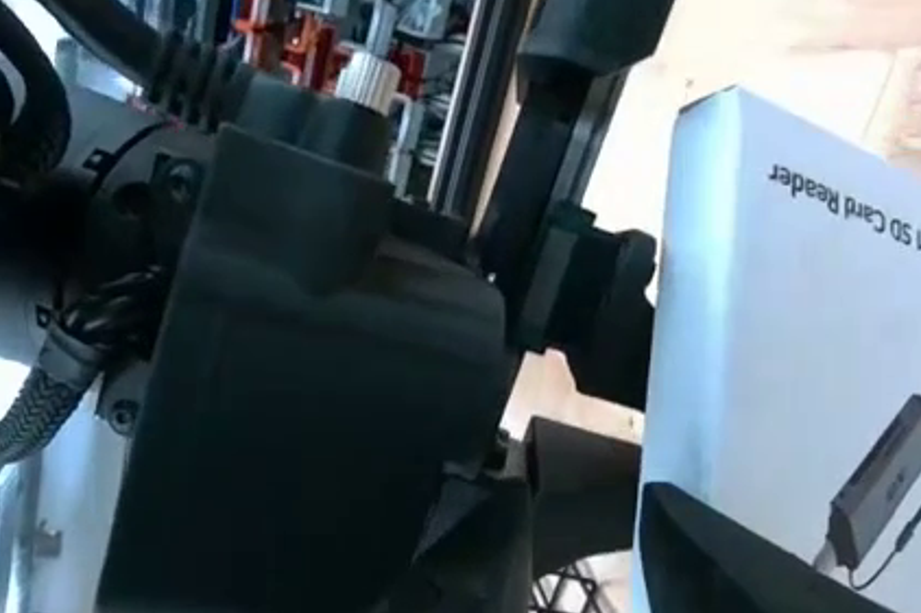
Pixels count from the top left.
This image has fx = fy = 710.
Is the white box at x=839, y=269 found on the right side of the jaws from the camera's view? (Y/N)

Y

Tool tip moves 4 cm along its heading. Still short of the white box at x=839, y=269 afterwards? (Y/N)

N

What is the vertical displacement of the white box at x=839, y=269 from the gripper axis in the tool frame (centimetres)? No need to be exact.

up 3

